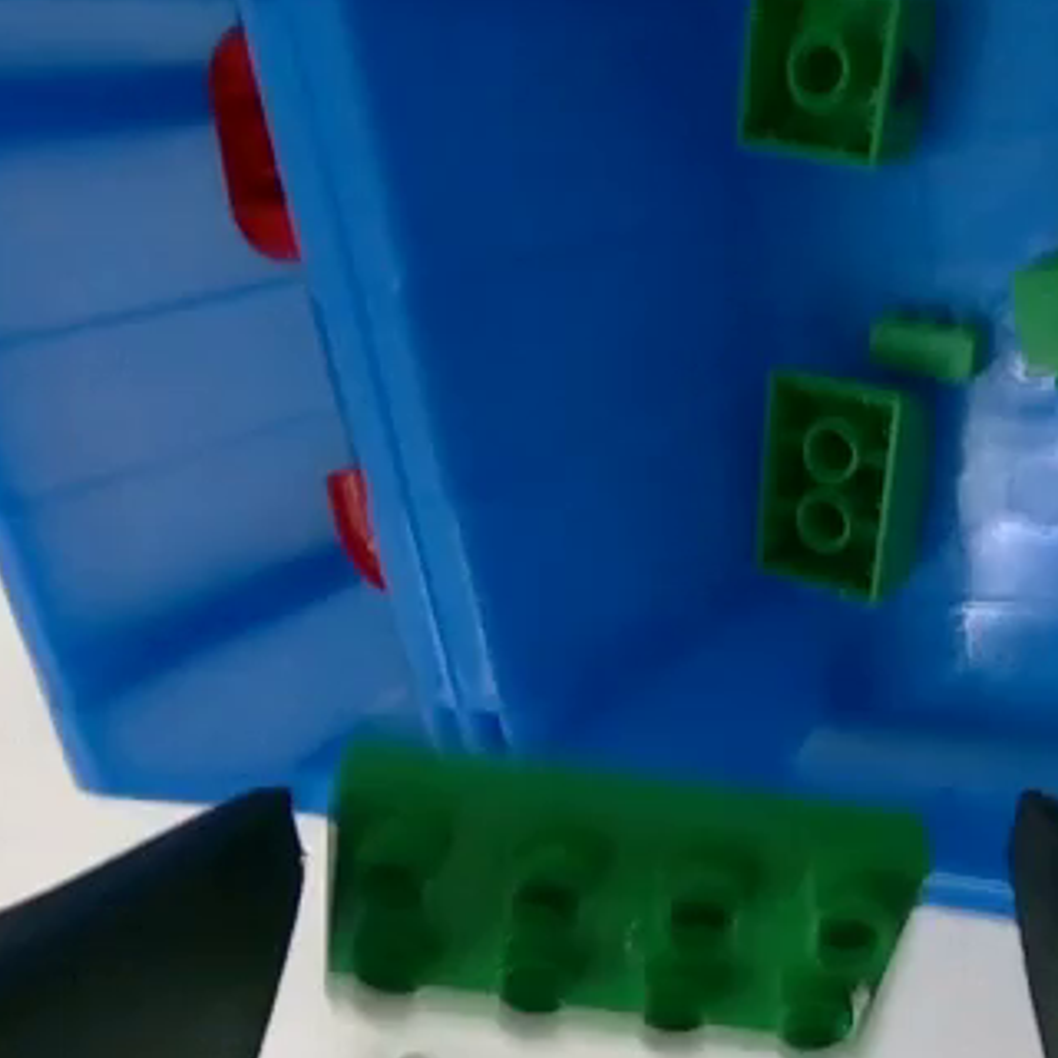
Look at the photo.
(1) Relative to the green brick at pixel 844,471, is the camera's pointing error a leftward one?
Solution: Yes
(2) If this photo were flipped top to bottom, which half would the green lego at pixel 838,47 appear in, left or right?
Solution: Right
